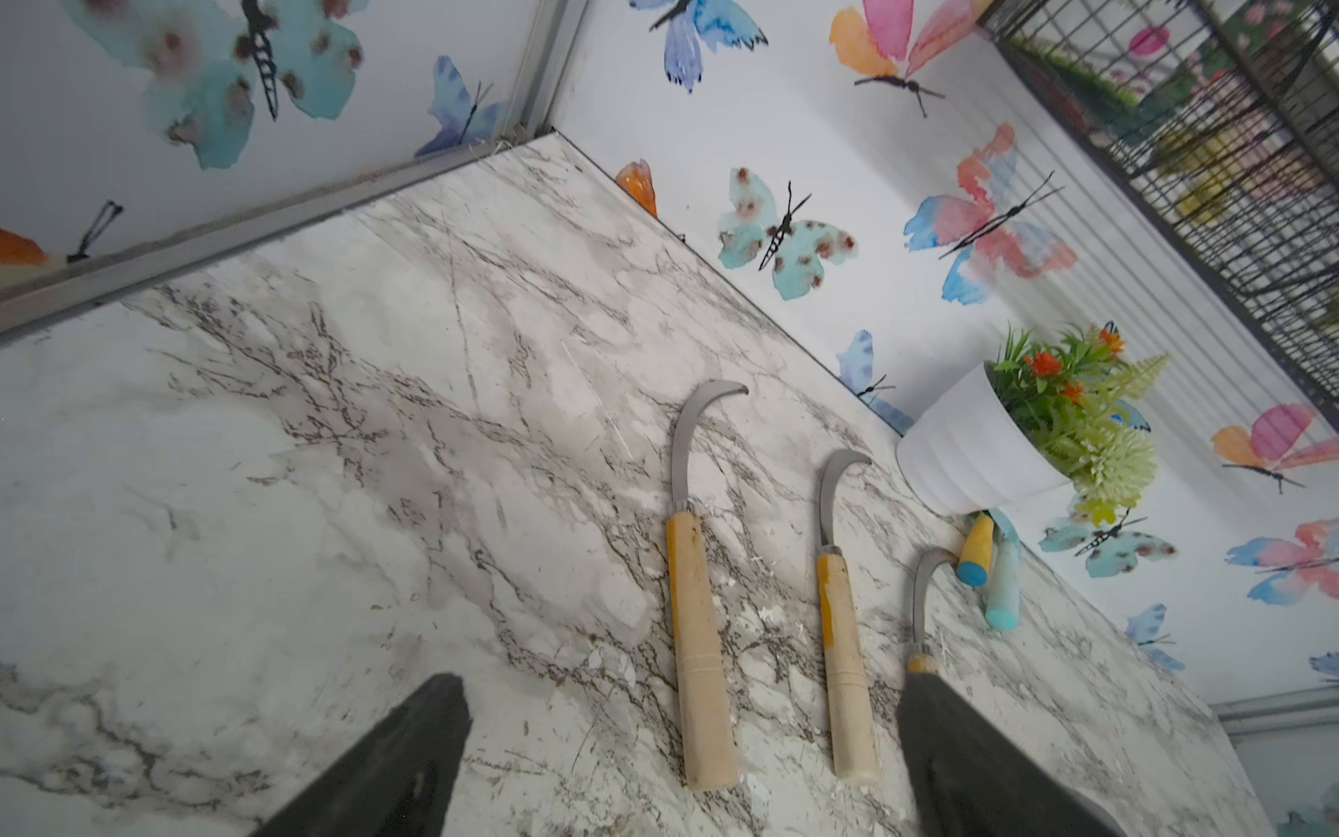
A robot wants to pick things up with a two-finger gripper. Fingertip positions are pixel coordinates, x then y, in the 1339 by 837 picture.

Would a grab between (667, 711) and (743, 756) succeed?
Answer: No

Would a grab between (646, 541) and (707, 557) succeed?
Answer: Yes

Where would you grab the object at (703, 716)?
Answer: [[642, 558], [719, 603]]

